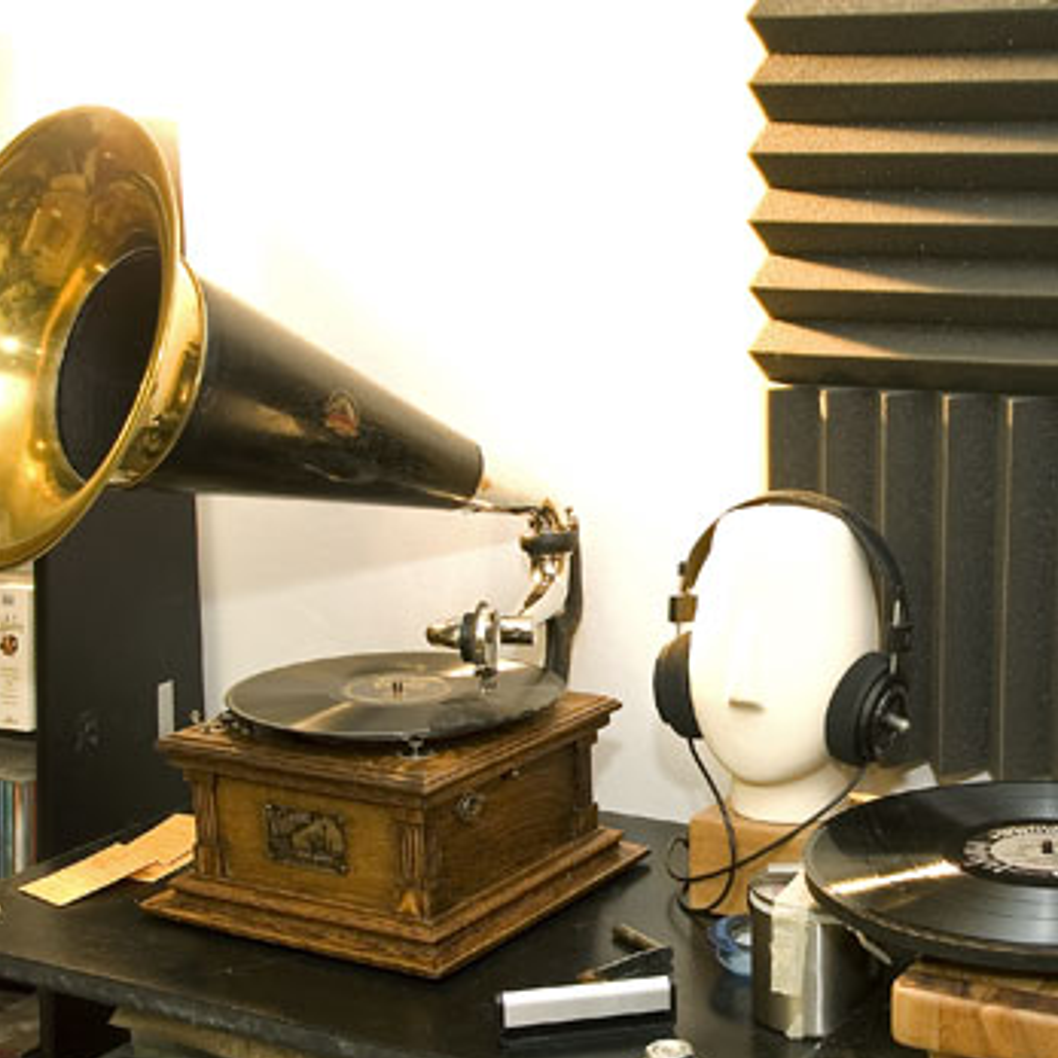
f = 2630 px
the wooden gramophone box len: 0.3 m
the antique gramophone z-depth: 1.8 m
distance between the headphone headband at x=864, y=544 and the black vinyl record at x=1050, y=876: 0.4 m
the wooden gramophone box depth (from camera): 1.8 m
